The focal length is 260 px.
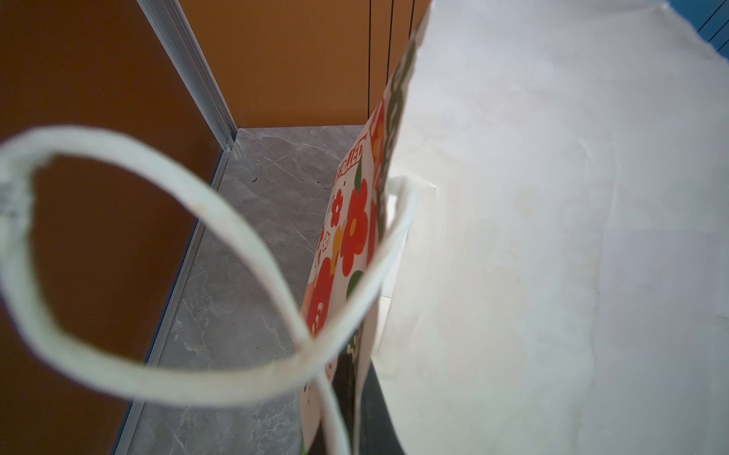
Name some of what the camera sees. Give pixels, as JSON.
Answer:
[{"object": "looped white cord handle", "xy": [236, 221]}]

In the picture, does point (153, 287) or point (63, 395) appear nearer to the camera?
point (63, 395)

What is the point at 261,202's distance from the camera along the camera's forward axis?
19.31 inches

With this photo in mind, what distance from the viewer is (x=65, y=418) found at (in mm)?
275

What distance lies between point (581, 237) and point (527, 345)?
0.079 metres

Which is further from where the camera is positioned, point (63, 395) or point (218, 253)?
point (218, 253)

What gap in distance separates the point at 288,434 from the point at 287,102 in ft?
1.845

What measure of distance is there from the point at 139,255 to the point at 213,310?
0.424 ft

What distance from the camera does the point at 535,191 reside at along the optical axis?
0.174 m

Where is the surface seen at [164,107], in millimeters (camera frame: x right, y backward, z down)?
(-330, -441, -186)

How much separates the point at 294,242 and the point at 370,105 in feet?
1.129

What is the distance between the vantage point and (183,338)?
0.372 metres

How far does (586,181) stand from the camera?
16.7 centimetres

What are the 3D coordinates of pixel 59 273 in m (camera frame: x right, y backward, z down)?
(-0.327, -0.281, 0.052)

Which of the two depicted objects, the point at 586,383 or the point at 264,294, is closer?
the point at 586,383

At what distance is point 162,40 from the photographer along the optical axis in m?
0.434

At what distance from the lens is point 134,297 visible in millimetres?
360

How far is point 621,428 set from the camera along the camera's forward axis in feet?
0.544
